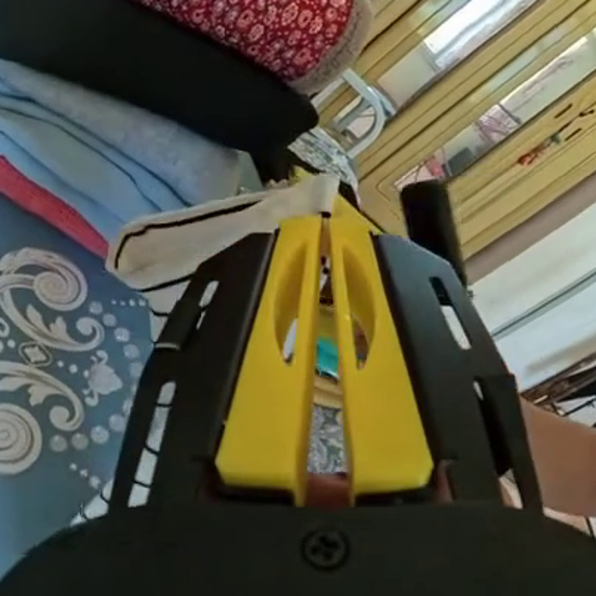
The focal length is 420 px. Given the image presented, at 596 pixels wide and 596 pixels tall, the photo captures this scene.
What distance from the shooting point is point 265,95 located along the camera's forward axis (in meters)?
0.424

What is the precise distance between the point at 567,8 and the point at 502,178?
92.6cm

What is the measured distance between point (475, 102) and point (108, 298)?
5.668 feet

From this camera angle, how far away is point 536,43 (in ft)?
4.335

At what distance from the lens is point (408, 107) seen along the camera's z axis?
168.2 cm

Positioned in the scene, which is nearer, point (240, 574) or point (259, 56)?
point (240, 574)

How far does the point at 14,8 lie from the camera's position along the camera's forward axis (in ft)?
1.034

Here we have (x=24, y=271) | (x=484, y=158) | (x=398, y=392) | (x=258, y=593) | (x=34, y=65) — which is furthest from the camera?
(x=484, y=158)

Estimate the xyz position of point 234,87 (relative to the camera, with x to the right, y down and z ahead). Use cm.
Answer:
(-7.3, -22.6, 41.2)

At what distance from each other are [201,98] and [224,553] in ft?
1.477

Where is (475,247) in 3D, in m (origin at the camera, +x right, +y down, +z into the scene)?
(1.068, -0.284, 2.344)

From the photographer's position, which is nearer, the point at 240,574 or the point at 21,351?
the point at 240,574

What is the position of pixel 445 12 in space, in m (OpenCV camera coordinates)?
(0.549, -1.057, 1.248)

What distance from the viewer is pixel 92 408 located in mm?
453

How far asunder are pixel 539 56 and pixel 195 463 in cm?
195.5

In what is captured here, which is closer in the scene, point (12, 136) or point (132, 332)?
point (12, 136)

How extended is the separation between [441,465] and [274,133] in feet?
1.529

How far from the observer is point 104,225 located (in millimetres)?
468

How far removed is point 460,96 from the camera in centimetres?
159.6

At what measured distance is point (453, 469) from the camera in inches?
2.56

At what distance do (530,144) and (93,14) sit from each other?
1998mm

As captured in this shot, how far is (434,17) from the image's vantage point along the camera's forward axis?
49.76 inches

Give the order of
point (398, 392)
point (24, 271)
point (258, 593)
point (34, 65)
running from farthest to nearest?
point (24, 271)
point (34, 65)
point (398, 392)
point (258, 593)
